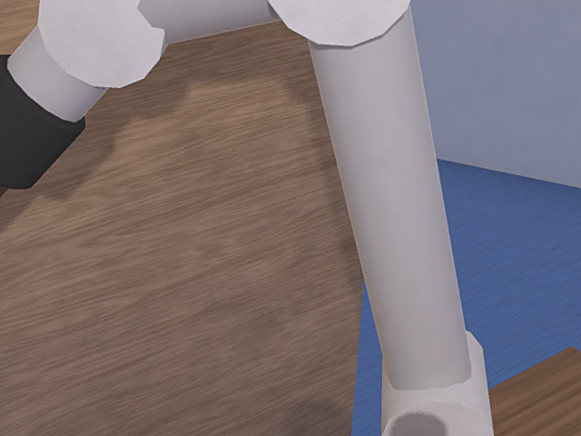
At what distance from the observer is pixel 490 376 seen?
1923 millimetres

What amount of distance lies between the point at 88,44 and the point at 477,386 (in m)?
0.317

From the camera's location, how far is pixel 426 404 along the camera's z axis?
532 millimetres

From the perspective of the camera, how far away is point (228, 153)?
879 millimetres

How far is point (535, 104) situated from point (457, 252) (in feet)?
1.821

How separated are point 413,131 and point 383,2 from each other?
0.262 ft

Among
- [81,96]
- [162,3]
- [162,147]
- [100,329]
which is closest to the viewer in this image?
[162,3]

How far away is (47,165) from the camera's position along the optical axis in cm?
53.4

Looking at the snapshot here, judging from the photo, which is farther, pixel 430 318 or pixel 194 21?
pixel 430 318

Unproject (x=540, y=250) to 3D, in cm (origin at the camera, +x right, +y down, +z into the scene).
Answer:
(67.8, 8.7, 234.3)

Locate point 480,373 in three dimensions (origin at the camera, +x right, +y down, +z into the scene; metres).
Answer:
(0.126, 0.103, 0.571)

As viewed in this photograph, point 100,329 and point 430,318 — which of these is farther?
point 100,329

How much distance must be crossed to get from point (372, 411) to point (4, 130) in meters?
1.442

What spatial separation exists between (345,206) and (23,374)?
1.321ft

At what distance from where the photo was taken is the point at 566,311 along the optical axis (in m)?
2.123

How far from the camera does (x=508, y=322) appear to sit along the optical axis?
208.4 cm

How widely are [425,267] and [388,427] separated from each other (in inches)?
4.60

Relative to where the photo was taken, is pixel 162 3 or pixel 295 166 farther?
pixel 295 166

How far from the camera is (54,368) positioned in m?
0.883

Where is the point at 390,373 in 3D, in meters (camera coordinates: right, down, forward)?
(0.064, 0.100, 0.553)

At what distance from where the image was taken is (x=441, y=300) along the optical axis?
1.675 feet

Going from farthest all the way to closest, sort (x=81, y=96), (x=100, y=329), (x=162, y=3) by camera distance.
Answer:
(x=100, y=329)
(x=81, y=96)
(x=162, y=3)

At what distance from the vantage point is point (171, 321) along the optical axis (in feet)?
3.096
